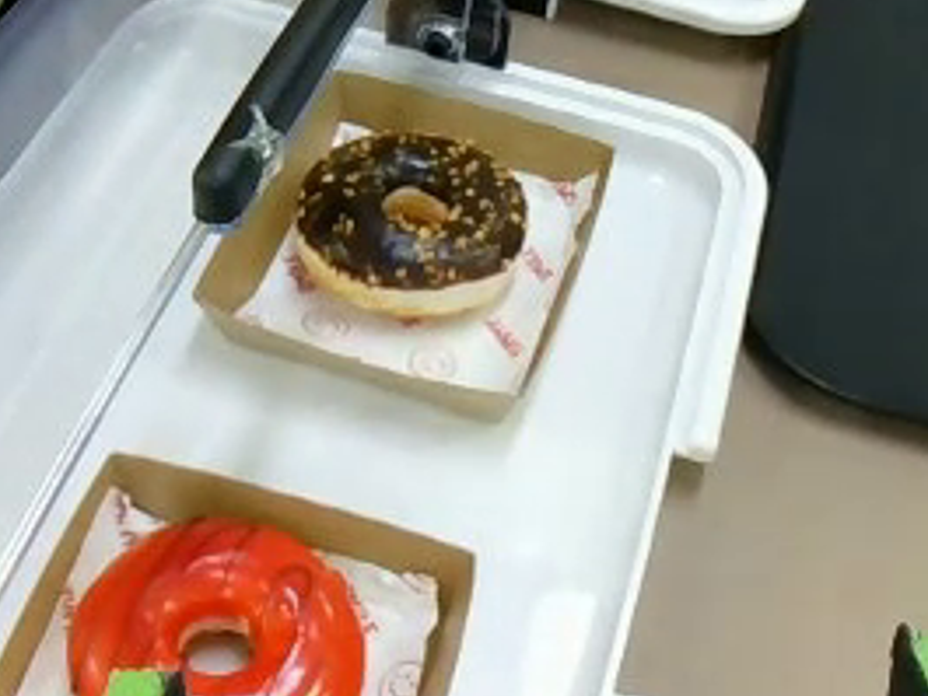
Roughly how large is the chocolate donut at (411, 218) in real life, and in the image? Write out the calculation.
Physical size ≈ 9.1 cm
Edge pixels: (295, 225), (523, 225)
Size in the image = 523 - 295 = 228 px
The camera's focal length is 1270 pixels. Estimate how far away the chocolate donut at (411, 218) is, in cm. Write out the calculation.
Depth = focal length · physical size / size in the image = 1270 · 9.1 / 228 = 50.7 cm
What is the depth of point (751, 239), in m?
0.53
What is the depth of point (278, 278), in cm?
50.0
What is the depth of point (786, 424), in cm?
48.9
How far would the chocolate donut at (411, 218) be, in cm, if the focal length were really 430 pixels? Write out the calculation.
Depth = focal length · physical size / size in the image = 430 · 9.1 / 228 = 17.2 cm
